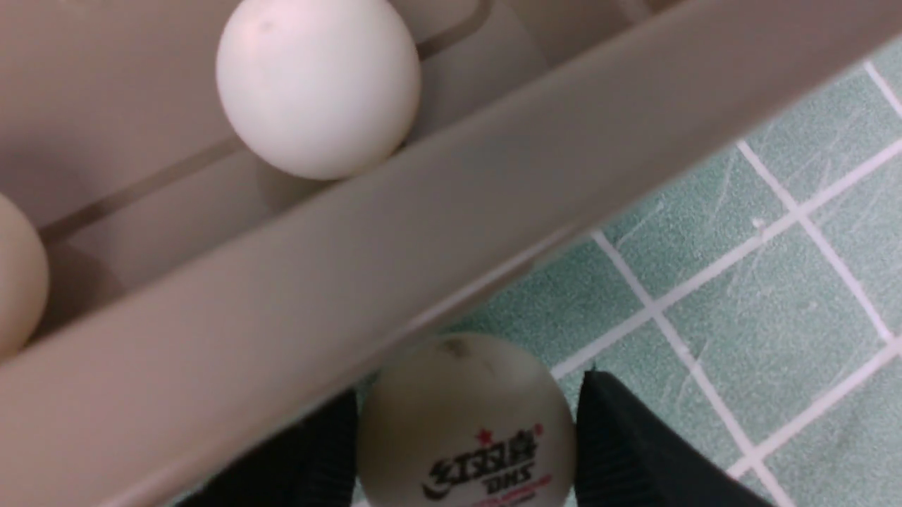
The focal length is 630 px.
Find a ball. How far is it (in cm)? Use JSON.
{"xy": [468, 432], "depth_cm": 10.2}
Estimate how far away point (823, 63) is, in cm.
6.5
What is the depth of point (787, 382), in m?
0.151
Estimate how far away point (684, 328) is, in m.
0.151
